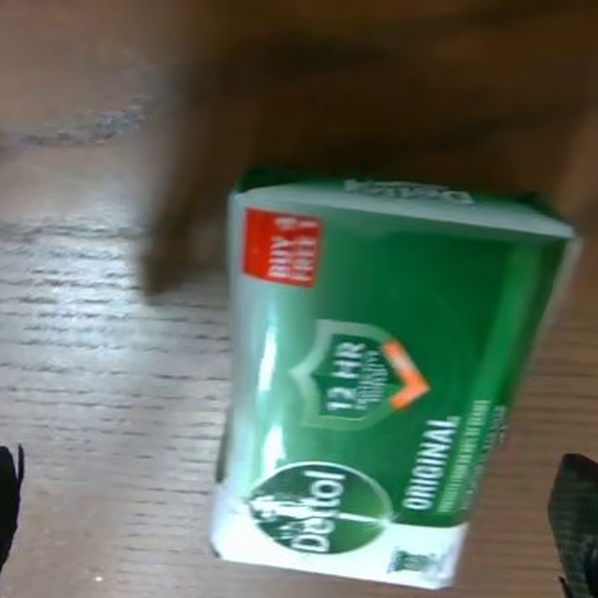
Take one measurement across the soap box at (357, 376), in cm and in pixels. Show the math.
True size ≈ 4.9 cm
Endpoints: (234, 359), (512, 399)
Apparent size = √((512 − 234)² + (399 − 359)²) = 281 px
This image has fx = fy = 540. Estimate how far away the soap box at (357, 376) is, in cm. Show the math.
Depth = focal length × true size / apparent size = 540 × 4.9 / 281 = 9.4 cm
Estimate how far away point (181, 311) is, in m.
0.12
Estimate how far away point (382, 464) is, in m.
0.10
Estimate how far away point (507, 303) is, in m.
0.09
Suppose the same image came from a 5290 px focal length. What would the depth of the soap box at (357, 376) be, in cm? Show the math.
Depth = focal length × true size / apparent size = 5290 × 4.9 / 281 = 92.2 cm
